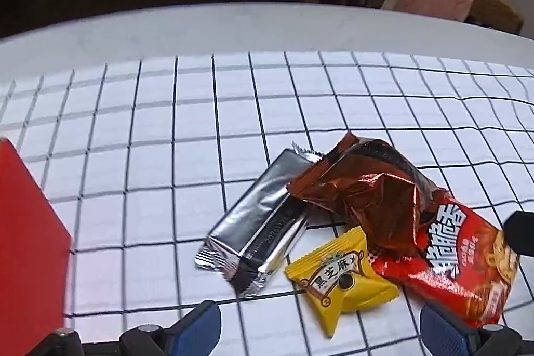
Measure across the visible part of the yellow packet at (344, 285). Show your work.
Actual size ≈ 4.8 cm
Opposite edges: (321, 247), (359, 309)
Apparent size = √((359 - 321)² + (309 - 247)²) = 73 px
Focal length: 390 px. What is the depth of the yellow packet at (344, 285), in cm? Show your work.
Distance from the camera = focal length × actual size / apparent size = 390 × 4.8 / 73 = 25.6 cm
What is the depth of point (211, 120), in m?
0.319
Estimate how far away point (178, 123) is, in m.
0.311
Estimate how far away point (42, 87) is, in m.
0.307
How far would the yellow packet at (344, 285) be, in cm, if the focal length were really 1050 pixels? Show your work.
Distance from the camera = focal length × actual size / apparent size = 1050 × 4.8 / 73 = 69.0 cm
